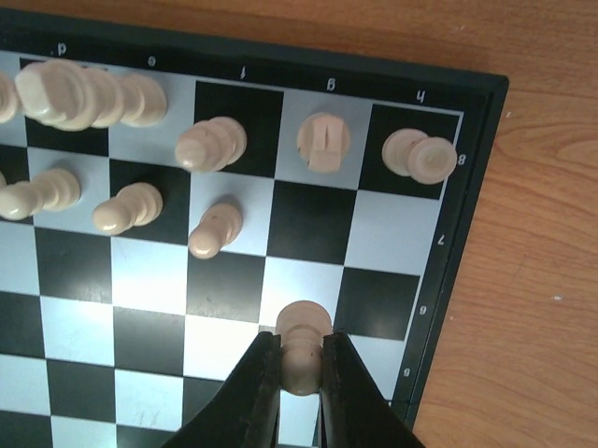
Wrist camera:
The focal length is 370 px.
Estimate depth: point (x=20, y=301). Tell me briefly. Point (x=20, y=301) sits about 15.6 cm away.
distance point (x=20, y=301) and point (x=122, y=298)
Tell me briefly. It comes to 4.6 cm.
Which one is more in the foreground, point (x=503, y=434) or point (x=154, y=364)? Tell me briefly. Point (x=154, y=364) is nearer the lens.
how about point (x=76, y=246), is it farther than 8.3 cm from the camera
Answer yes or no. Yes.
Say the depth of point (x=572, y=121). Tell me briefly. Around 14.5 cm.
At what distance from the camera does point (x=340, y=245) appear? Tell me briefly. It's 14.5 cm away.
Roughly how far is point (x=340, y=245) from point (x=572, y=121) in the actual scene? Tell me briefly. They're about 10.5 cm apart.
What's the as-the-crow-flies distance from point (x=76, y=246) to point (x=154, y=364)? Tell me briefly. Looks like 6.2 cm.
